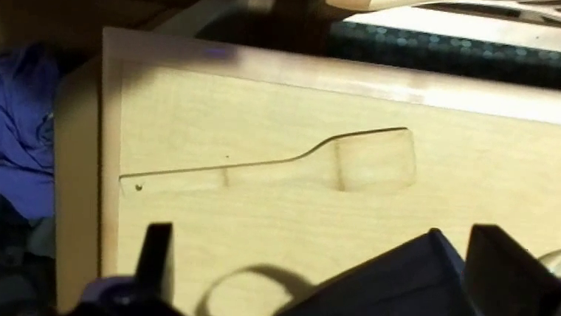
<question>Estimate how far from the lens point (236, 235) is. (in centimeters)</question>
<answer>about 59.2 centimeters</answer>
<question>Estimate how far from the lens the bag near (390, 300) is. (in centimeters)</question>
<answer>about 52.6 centimeters</answer>
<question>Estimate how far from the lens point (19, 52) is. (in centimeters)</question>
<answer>about 78.0 centimeters</answer>
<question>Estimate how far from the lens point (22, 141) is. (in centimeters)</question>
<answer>about 76.6 centimeters</answer>
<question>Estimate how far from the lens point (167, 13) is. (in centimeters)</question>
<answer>about 108.4 centimeters</answer>
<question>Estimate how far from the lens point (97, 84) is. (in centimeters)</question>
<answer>about 60.6 centimeters</answer>
